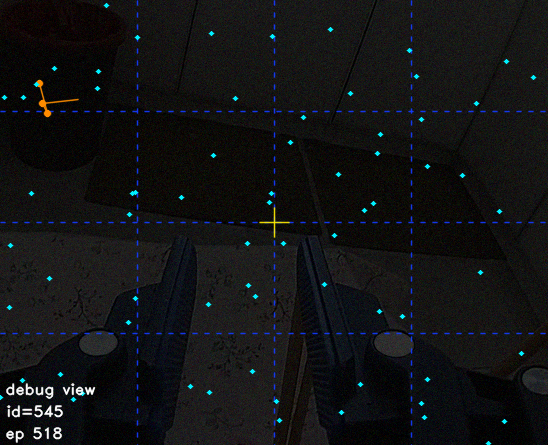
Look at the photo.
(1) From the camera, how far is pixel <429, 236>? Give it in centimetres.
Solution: Approximately 114 cm.
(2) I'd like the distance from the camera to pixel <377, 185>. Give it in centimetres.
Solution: Approximately 124 cm.
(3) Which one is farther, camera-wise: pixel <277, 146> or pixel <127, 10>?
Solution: Pixel <277, 146>.
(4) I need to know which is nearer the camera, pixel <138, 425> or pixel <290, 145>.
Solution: Pixel <138, 425>.
